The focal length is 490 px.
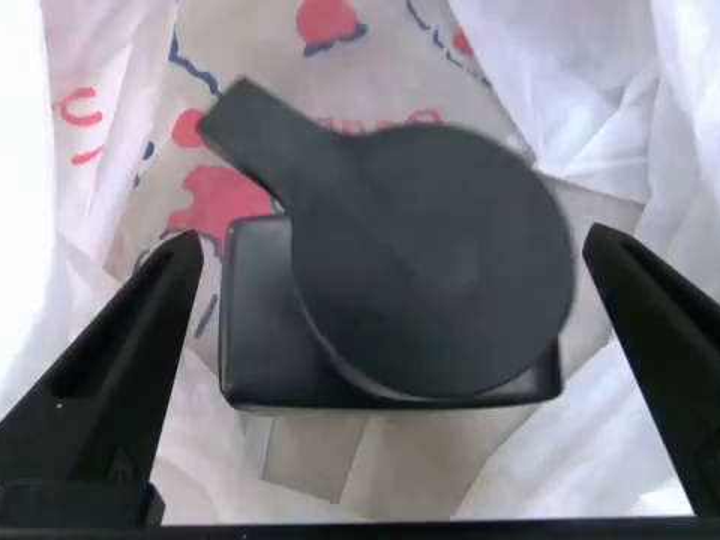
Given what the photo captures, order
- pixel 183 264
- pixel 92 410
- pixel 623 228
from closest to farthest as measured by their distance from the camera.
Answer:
1. pixel 92 410
2. pixel 183 264
3. pixel 623 228

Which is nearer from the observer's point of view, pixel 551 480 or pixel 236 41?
pixel 551 480

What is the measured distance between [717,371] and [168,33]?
182 millimetres

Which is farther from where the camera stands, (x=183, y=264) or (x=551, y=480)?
(x=551, y=480)

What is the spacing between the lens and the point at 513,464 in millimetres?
154

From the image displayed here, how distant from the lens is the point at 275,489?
16.4cm

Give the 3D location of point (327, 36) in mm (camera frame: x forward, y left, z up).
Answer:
(203, 14, 97)

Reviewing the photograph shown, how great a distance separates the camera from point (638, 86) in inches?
7.02

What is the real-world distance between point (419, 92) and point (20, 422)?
17.8cm

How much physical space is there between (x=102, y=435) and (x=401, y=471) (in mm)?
115

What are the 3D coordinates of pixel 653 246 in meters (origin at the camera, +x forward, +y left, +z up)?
(0.173, -0.103, 0.008)

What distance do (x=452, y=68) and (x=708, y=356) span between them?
0.520 ft

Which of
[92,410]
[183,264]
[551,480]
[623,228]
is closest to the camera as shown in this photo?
[92,410]

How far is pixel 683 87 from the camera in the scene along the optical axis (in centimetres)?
16.8

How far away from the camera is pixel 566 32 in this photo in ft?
0.627

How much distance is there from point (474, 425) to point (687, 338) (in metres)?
0.092

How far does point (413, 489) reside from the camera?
0.159 meters

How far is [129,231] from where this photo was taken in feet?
0.594

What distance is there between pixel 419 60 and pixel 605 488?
0.168 meters

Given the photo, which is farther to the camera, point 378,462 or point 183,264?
point 378,462

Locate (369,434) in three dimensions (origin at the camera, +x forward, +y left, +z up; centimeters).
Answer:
(16.9, -0.3, -5.6)

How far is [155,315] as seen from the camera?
87 mm

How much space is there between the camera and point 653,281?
0.097 m
